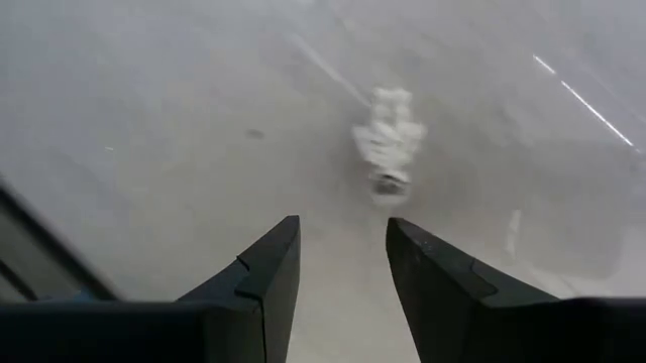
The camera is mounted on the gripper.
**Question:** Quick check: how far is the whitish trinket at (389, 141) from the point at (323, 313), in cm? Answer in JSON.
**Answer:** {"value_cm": 7.3}

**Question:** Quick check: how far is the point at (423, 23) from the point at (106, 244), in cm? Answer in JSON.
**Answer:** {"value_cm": 16.4}

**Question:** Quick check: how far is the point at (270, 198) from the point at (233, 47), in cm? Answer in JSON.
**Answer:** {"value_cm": 5.4}

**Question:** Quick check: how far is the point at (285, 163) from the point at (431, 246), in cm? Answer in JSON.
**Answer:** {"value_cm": 5.8}

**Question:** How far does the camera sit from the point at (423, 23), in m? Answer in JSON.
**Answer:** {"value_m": 0.095}

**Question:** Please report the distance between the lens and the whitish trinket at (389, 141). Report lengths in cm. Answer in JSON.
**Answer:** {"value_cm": 9.9}

